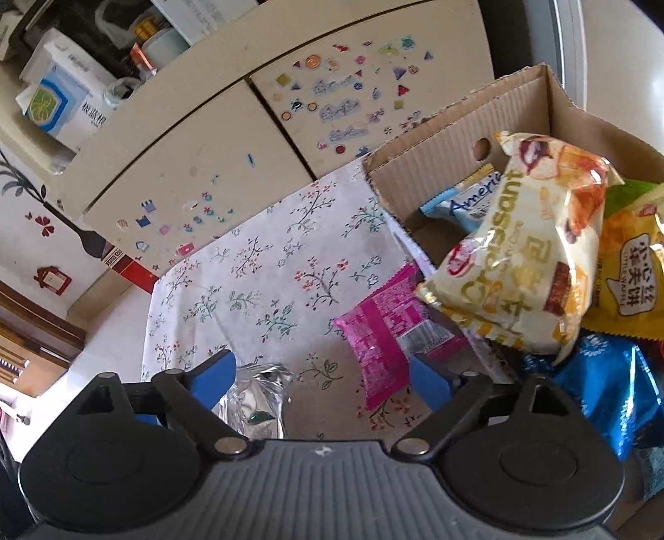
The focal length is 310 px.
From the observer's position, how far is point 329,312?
246 millimetres

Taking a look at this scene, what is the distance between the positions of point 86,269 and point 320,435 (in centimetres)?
117.2

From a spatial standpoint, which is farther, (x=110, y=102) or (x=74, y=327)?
(x=74, y=327)

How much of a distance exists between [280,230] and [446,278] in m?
0.239

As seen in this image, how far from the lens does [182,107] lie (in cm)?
24.5

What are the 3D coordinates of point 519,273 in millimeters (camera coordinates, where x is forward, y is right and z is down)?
(104, 78, -4)

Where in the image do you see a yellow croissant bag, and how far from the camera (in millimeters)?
[527,249], 102 millimeters

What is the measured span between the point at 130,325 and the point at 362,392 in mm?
1001

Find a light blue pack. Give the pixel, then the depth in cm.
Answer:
[469, 204], 18.5 cm

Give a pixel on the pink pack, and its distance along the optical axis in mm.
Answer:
(382, 332), 186 mm

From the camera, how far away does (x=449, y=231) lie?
0.709 ft

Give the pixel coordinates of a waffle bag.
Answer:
[631, 266]

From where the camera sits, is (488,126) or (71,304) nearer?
(488,126)

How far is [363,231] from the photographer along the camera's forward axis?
0.900ft

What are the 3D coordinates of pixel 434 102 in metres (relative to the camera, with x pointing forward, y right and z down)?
(0.297, 0.131, -0.211)

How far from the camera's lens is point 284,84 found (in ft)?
0.835

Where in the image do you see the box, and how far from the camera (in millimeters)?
[457,146], 188 millimeters

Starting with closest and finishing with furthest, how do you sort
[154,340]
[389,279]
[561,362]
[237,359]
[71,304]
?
[561,362], [389,279], [237,359], [154,340], [71,304]

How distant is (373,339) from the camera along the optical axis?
0.187m

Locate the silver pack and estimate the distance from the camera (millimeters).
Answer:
(257, 399), 199 millimeters

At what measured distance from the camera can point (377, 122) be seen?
30.8cm

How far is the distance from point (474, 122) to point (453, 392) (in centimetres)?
18.6

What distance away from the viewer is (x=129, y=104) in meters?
0.222
